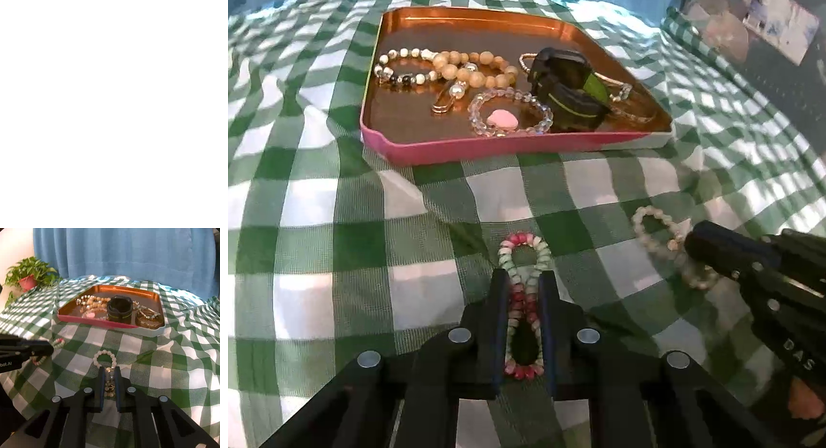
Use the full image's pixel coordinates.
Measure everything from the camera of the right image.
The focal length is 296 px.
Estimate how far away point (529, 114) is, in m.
0.213
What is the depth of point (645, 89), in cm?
26.4
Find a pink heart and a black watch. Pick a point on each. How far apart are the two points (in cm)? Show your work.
Pink heart: pixel (503, 118), depth ≈ 19.6 cm
Black watch: pixel (568, 91), depth ≈ 19.8 cm
Offset in the image plane ≈ 5.0 cm
Depth offset = 19.8 - 19.6 = 0.2 cm
Total distance = √(offset in the image plane² + depth offset²) = √(5.0² + 0.2²) = 5.0 cm
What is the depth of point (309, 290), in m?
0.102
